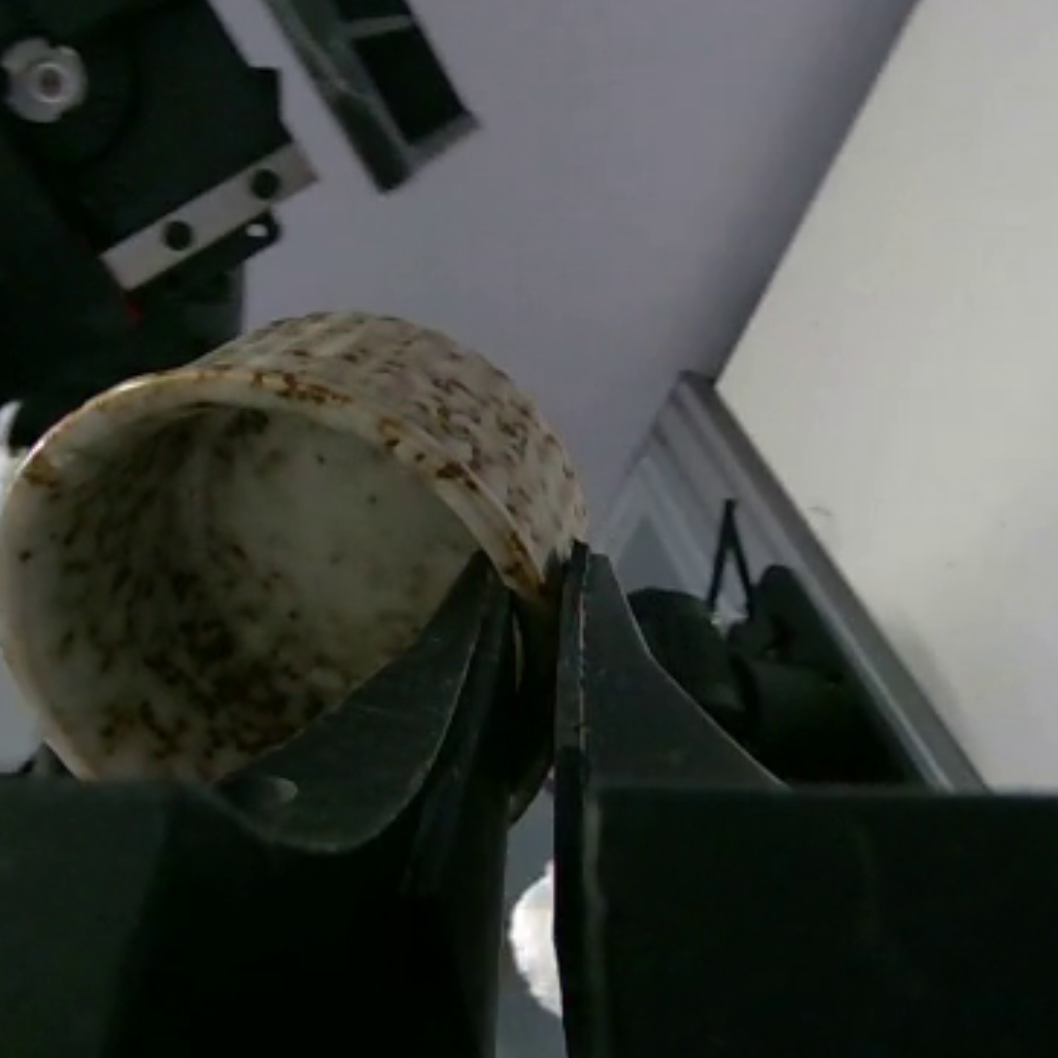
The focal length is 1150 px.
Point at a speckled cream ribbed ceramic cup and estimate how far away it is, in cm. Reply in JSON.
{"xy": [255, 520], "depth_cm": 17.0}
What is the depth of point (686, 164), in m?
0.734
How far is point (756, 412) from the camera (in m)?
0.743
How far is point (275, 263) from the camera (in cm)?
69.8
